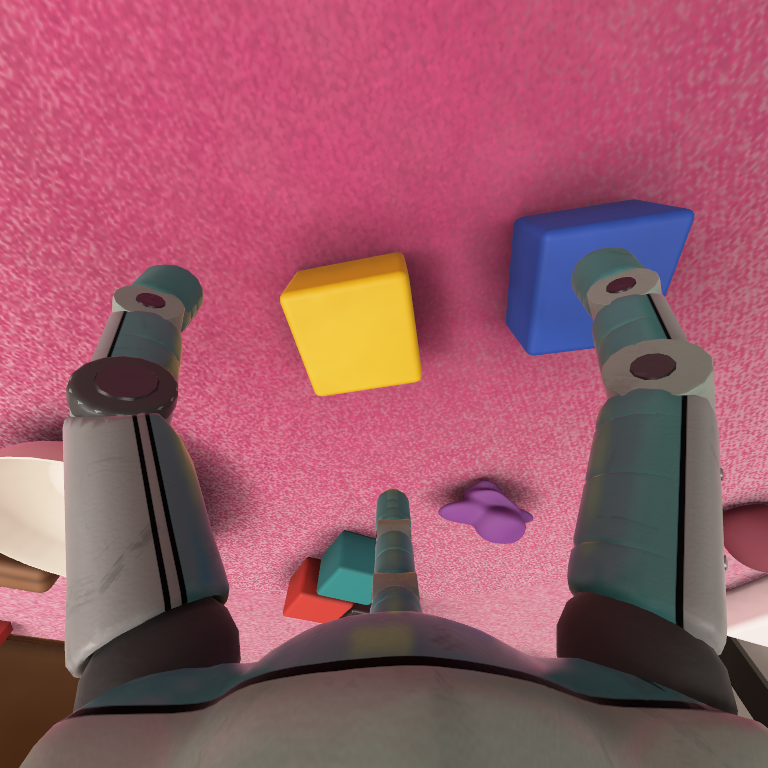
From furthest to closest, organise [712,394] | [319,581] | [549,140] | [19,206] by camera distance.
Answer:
1. [319,581]
2. [19,206]
3. [549,140]
4. [712,394]

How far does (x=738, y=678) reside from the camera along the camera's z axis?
2143 mm

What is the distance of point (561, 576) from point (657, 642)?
27.04 inches

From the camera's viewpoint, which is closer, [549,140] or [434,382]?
[549,140]

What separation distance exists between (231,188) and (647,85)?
10.97 inches

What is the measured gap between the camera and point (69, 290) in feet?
0.897

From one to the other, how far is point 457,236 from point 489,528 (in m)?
0.331

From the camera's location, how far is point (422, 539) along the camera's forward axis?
1.657 ft

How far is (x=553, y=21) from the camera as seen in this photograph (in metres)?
0.185

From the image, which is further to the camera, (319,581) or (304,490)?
(319,581)

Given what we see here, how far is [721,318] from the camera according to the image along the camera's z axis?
0.960ft

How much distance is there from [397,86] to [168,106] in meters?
0.146

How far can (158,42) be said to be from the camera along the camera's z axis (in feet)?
0.620

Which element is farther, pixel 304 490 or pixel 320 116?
pixel 304 490

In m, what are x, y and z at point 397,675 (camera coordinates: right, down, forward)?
(0.001, 0.021, 0.023)

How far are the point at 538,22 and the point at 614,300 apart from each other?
0.213 metres

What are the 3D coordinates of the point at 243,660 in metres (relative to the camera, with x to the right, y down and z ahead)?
(-0.363, 0.715, 0.837)

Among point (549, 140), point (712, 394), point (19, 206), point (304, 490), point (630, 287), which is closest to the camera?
point (712, 394)

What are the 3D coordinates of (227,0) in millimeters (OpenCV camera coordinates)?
(-87, -213, 180)

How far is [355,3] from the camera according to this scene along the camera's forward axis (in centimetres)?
18.1

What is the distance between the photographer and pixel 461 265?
0.866 feet

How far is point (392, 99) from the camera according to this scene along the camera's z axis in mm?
204

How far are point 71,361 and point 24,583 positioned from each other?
35.6 centimetres
